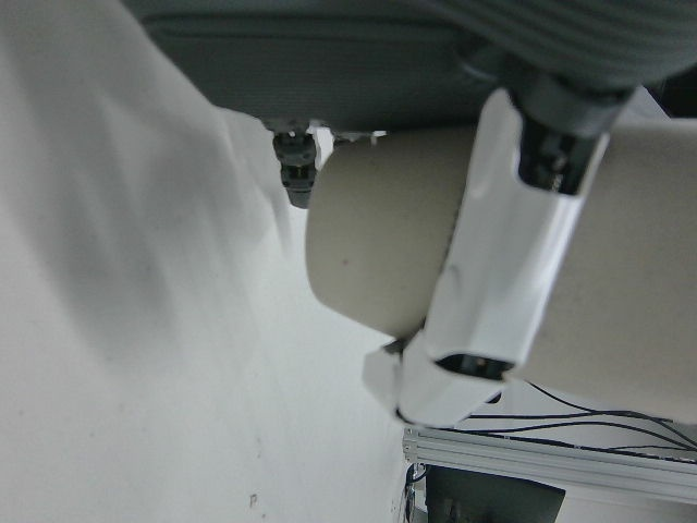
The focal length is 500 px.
Taking the point at (381, 227) as the reference, the point at (68, 148) is farther away by 1.0 inches.
From where the picture was taken, the point at (545, 135) is about 2.8 inches away.
Seen from the camera, the point at (599, 364) lies at a depth of 3.6 inches.
A string stretched from the point at (545, 135) to the point at (392, 241) would measure 1.5 inches.
When the point at (392, 241) and the point at (157, 415) are compared by distance to the camera, the closer is the point at (392, 241).
The camera is separated from the point at (563, 377) by 3.8 inches.
A straight line from the point at (157, 415) to the point at (68, 148) would be 3.7 inches long.
Taking depth into account, the point at (599, 364) and the point at (563, 377) are 0.3 inches apart.
